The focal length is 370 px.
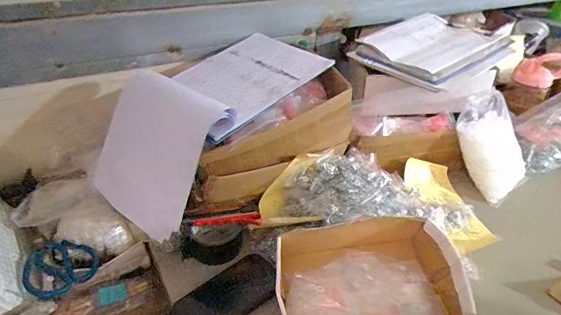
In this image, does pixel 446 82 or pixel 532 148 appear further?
pixel 532 148

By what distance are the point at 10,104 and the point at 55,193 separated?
0.182 metres

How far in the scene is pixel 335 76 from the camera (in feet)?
2.486

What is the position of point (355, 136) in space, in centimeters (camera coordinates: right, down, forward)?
(15.4, -4.2, 76.3)

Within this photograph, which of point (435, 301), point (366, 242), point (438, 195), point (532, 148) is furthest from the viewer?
point (532, 148)

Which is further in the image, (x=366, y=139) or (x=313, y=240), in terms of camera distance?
(x=366, y=139)

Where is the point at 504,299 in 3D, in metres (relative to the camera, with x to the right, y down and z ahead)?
(0.348, 0.222, 0.581)

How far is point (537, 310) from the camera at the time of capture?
1.868 ft

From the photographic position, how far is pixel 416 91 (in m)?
0.821

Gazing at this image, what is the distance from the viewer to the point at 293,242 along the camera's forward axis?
1.912 feet

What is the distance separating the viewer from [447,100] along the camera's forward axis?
0.845 meters

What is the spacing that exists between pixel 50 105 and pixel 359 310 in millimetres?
664

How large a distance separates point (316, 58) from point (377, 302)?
461 mm

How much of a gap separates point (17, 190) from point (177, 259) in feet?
1.229

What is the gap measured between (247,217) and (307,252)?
0.125 meters

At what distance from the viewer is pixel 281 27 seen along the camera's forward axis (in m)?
0.885

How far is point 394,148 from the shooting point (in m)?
0.797

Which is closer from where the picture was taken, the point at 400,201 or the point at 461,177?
the point at 400,201

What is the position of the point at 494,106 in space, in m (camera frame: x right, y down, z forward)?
(0.474, -0.114, 0.826)

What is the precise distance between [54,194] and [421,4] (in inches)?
43.04

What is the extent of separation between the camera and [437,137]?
31.42 inches

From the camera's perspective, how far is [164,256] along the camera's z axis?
2.116ft

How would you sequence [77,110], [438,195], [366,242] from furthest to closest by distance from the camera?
1. [438,195]
2. [77,110]
3. [366,242]
